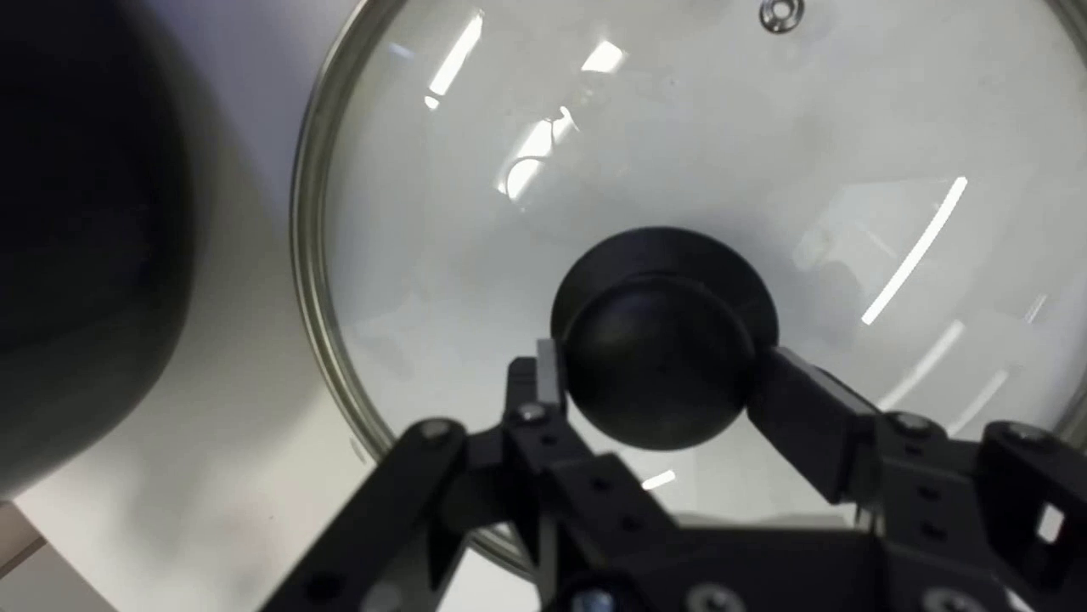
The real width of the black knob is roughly 2.3 inches.
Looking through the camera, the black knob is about 6.2 inches away.
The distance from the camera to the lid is 7.3 inches.
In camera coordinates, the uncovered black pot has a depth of 6.6 inches.
